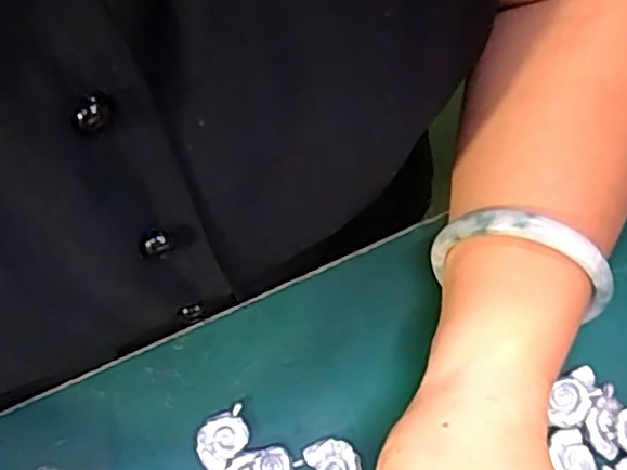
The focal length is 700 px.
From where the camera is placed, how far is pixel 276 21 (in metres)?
0.194

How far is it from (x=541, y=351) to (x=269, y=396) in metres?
0.114

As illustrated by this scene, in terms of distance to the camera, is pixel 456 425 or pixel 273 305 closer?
pixel 456 425

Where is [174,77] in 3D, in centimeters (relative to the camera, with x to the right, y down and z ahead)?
(-3.7, -4.2, 18.6)

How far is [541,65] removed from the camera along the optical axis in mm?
282

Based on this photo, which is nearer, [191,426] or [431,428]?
[431,428]

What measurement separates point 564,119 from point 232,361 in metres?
0.167

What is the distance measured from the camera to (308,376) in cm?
29.9

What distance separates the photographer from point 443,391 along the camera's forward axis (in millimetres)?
233

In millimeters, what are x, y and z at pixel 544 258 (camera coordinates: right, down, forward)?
(83, 8, 252)

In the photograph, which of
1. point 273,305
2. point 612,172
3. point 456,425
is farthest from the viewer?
point 273,305

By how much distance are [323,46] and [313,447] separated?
16.3 centimetres

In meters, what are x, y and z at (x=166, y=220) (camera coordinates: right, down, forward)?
(-0.044, -0.004, 0.206)

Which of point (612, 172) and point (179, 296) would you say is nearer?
point (179, 296)

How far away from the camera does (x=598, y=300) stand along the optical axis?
26.6cm

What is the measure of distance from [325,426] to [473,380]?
0.083m

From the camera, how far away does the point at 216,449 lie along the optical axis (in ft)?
0.929

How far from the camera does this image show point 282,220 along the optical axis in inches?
9.19

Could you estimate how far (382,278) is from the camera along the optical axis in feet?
1.033

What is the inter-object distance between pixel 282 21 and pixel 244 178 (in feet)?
0.155

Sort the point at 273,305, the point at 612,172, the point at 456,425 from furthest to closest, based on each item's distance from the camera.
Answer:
the point at 273,305 → the point at 612,172 → the point at 456,425

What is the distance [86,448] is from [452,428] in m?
0.153

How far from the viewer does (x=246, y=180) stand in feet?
0.699
